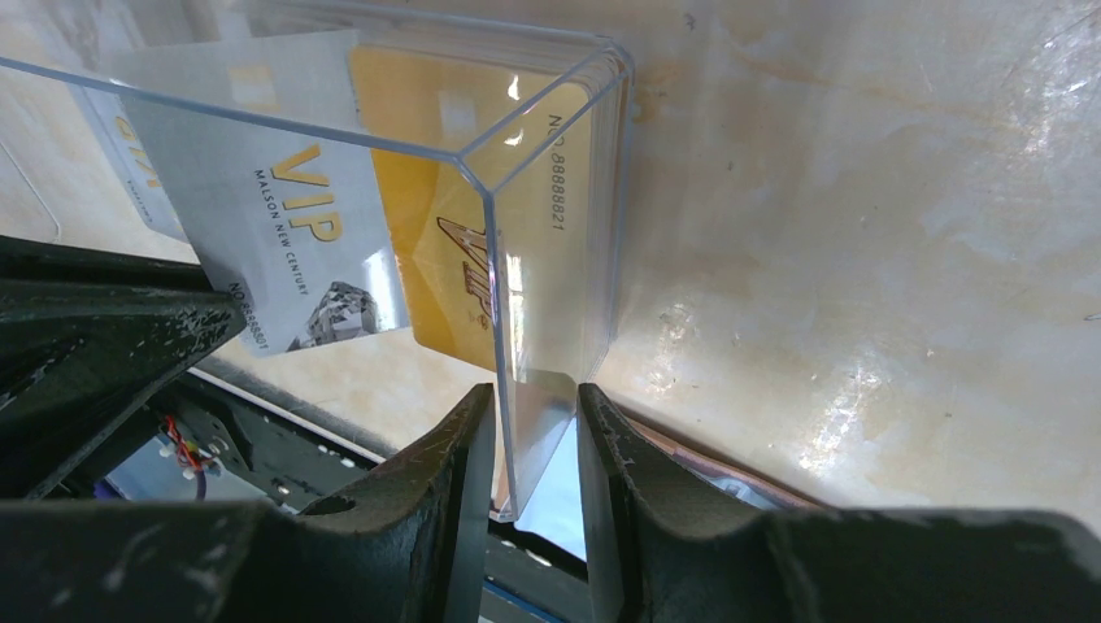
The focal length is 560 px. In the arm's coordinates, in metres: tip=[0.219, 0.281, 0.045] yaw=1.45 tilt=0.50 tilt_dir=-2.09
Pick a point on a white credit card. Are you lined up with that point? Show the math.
White credit card: pixel (273, 188)
Spot straight below the gripper: (544, 380)
Gap right in the image ≈ -0.066 m
Gap up in the image ≈ 0.047 m
Image right, in the arm's axes = (cos(yaw), sin(yaw)) = (cos(1.45), sin(1.45)) = (0.121, 0.993)
Image up, in the arm's axes = (-sin(yaw), cos(yaw)) = (-0.993, 0.121)
Move = gap right × image right + gap up × image up = -0.066 × (0.121, 0.993) + 0.047 × (-0.993, 0.121) = (-0.055, -0.060) m
Target = tip + move = (0.219, 0.281) + (-0.055, -0.060) = (0.164, 0.221) m
Distance to move = √((-0.055)² + (-0.060)²) = 0.081 m
Lined up (within 0.02 m)? 0.081 ≥ 0.02, so no
